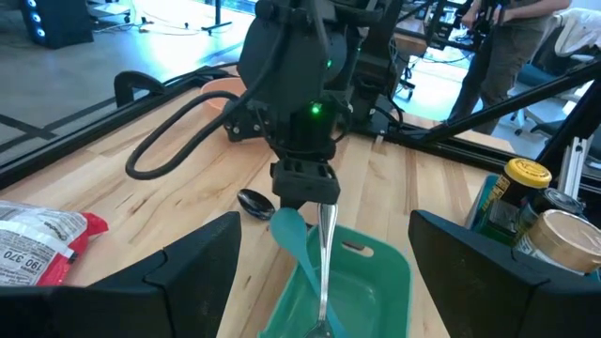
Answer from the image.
<question>Please report the distance between the lens and the spot at pixel x=34, y=181. Roughly is fine. Write numbers in words.</question>
<answer>Thirty-seven centimetres</answer>
<question>Can you tell how far the spot at pixel x=426, y=111 is from the camera? Roughly is fine. Write numbers in words.</question>
<answer>Two hundred ninety centimetres</answer>
<question>Please determine how far apart the spot at pixel x=40, y=59 and the spot at pixel x=413, y=218 are. Roughly is fine. Write numbers in words.</question>
<answer>Three hundred sixty-three centimetres</answer>
<question>Give me the depth of the spot at pixel x=45, y=70. Roughly is fine. Write numbers in words.</question>
<answer>Two hundred fifty centimetres</answer>
<question>Say whether the spot at pixel x=40, y=59 sits closer to the lens than the spot at pixel x=163, y=268 does. (yes/no)</question>
<answer>No</answer>
